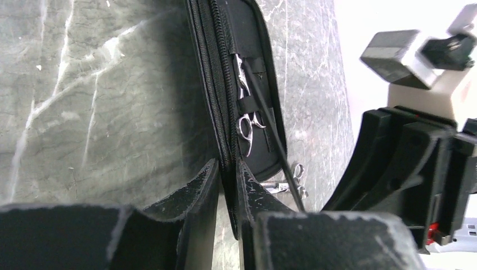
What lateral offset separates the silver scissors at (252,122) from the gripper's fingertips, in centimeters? 2.2 cm right
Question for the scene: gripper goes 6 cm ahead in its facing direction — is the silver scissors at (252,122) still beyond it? yep
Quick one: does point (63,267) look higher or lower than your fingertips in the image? lower
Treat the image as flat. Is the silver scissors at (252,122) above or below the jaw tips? above
